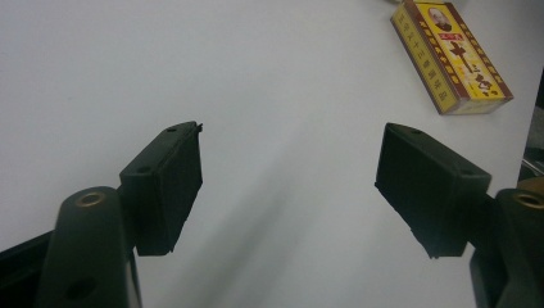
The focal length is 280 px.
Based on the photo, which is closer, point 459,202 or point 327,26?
point 459,202

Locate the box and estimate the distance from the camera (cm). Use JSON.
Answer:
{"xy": [453, 54], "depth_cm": 24.4}

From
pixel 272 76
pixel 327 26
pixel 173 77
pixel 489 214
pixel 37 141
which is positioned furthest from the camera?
pixel 327 26

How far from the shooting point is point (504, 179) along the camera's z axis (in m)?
0.22

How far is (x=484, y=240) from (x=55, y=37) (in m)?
0.26

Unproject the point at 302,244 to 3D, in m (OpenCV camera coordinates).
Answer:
(0.018, 0.053, 0.162)

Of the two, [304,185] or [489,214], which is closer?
[489,214]

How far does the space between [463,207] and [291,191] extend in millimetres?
110

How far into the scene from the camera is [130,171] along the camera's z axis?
7.3cm

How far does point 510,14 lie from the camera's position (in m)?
0.35

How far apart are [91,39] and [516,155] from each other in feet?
1.15

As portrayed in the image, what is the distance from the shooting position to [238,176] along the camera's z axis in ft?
0.57

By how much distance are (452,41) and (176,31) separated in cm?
24.2

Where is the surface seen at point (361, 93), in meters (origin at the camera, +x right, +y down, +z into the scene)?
(0.074, -0.051, 0.230)

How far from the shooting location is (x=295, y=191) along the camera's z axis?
0.18m

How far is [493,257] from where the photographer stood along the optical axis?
6.3cm

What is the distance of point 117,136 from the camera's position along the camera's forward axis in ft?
0.55

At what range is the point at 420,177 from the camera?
8.4cm
